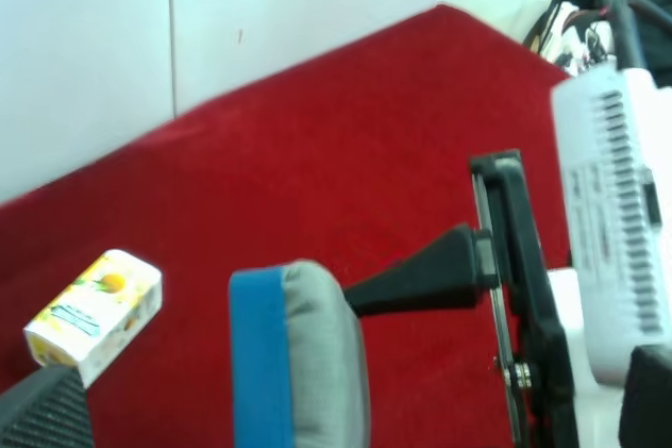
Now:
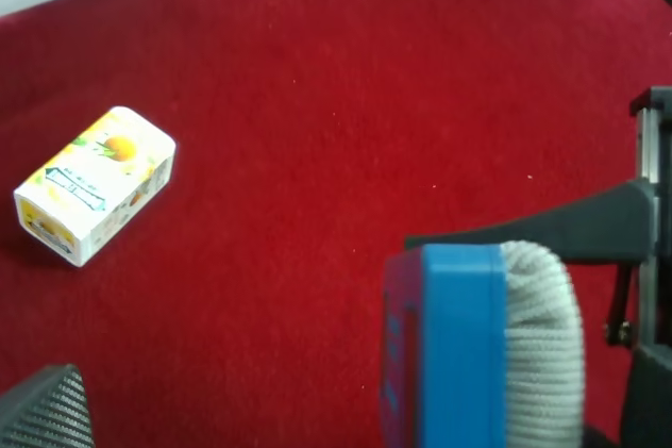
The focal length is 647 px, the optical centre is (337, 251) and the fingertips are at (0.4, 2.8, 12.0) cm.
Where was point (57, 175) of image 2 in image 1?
[61, 311]
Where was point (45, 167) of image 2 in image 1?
[50, 306]
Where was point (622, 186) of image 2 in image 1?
[449, 232]
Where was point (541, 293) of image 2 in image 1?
[304, 291]
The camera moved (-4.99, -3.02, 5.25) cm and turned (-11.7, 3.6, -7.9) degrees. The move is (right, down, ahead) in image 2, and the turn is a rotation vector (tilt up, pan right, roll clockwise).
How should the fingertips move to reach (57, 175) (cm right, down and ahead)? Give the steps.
Match in image 1: (61, 311)
Lens distortion: small
Without the rotation = (61, 311) rotated by (11.7, -3.6, 7.9) degrees = (12, 136)
Shift in x = 12 - 57 = -45 px
Pixels from centre = 12 - 337 = -325 px
Depth = (focal length * move right - pixels from centre * move ahead) / shift = (647 * (-4.99) - (-325) * 5.25) / (-45) = (-3228.53 - (-1706.25)) / (-45) = -1522.28 / (-45) = 33.8 cm
Right of the camera: about -14.4 cm
Down from the camera: about -3.9 cm
Offset = (right, down, depth) - fingertips = (-14.4, -3.9, 33.8) - (0.4, 2.8, 12.0) = (-14.8, -6.7, 21.8) cm
Between the fingers? no
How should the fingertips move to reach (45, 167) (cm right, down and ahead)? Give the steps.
Match in image 1: (50, 306)
Lens distortion: small
Without the rotation = (50, 306) rotated by (11.7, -3.6, 7.9) degrees = (1, 129)
Shift in x = 1 - 45 = -44 px
Pixels from centre = 1 - 337 = -336 px
Depth = (focal length * move right - pixels from centre * move ahead) / shift = (647 * (-4.99) - (-336) * 5.25) / (-44) = (-3228.53 - (-1764)) / (-44) = -1464.53 / (-44) = 33.3 cm
Right of the camera: about -14.9 cm
Down from the camera: about -4.3 cm
Offset = (right, down, depth) - fingertips = (-14.9, -4.3, 33.3) - (0.4, 2.8, 12.0) = (-15.3, -7.1, 21.3) cm
Between the fingers? no
